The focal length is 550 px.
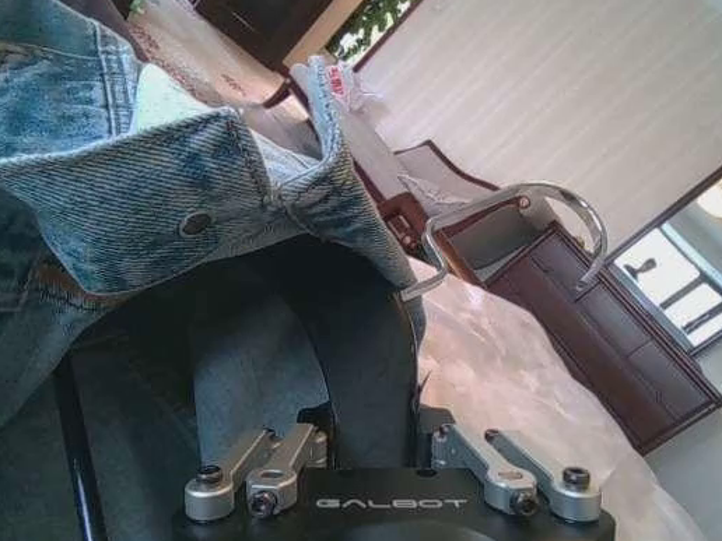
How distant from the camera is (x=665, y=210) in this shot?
10.080 feet

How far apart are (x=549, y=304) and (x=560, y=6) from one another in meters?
2.069

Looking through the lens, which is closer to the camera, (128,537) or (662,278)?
(128,537)

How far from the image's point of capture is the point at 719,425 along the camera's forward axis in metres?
2.804

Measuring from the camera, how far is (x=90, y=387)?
0.221 meters

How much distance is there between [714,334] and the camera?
286.5cm

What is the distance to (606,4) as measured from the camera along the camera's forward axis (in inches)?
137.47

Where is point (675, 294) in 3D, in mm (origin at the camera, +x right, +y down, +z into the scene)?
(1699, 131, 2985)

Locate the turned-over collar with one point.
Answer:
[206, 186]

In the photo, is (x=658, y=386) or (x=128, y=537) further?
(x=658, y=386)

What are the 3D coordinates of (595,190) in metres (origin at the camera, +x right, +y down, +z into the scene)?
(1.402, -0.476, 3.328)

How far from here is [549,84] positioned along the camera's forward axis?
11.793 feet

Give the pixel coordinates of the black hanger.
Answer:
(367,361)

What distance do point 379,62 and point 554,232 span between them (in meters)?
2.152

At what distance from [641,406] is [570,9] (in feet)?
8.352

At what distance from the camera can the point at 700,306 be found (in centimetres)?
292.1

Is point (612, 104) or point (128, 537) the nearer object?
point (128, 537)

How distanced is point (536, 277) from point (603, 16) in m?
1.810

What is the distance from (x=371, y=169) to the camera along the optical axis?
3.197 metres
